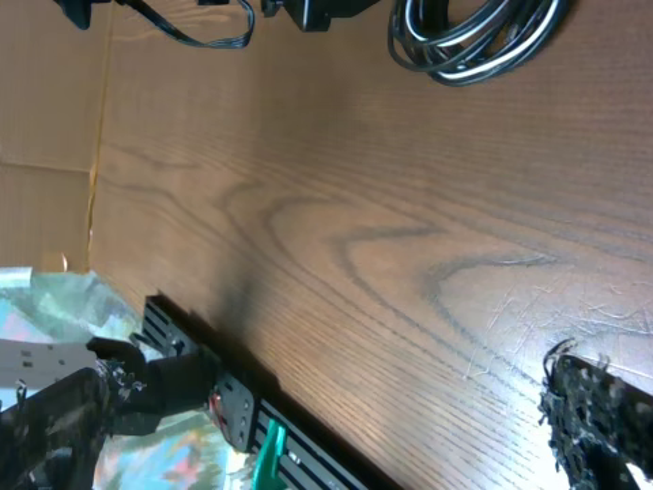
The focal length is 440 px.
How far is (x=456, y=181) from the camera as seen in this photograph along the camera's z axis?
31.0 cm

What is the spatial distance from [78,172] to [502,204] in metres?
0.850

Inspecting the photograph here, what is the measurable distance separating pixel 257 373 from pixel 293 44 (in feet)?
1.130

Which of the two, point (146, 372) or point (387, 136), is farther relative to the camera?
point (146, 372)

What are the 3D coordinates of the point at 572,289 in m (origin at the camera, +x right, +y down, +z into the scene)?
(0.141, 0.025, 0.256)

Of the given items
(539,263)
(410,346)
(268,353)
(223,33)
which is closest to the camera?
(539,263)

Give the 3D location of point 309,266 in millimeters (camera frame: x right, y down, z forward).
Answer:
(-16, 20, 419)

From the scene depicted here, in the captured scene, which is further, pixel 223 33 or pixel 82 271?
pixel 82 271

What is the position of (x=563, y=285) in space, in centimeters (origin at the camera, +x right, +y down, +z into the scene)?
(13.8, 2.3, 26.0)

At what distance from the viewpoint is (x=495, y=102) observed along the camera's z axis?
28.9 cm

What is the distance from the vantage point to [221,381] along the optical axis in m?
0.480

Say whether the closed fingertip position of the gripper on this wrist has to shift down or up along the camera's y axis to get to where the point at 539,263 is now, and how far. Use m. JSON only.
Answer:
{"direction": "up", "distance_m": 0.023}

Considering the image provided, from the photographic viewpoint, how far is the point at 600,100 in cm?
24.7

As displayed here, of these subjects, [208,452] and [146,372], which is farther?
[208,452]

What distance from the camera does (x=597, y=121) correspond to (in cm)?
24.7

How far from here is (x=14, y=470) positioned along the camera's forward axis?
0.063 m

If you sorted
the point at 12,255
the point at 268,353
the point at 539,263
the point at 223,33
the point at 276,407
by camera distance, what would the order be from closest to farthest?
1. the point at 539,263
2. the point at 276,407
3. the point at 268,353
4. the point at 223,33
5. the point at 12,255

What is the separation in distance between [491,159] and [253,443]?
13.60 inches

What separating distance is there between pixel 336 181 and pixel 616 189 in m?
0.214

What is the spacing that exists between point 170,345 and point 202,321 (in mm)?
50

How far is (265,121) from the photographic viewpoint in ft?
1.541

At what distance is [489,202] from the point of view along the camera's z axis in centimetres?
29.3

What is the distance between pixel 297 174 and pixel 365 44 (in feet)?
0.435

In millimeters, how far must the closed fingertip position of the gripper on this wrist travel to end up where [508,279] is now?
222

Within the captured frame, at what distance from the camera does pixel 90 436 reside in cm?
8.4

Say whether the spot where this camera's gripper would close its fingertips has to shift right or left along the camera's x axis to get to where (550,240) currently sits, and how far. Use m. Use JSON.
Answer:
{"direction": "right", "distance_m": 0.136}

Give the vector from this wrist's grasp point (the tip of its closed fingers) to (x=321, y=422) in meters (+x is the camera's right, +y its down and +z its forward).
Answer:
(-0.002, 0.129, 0.311)
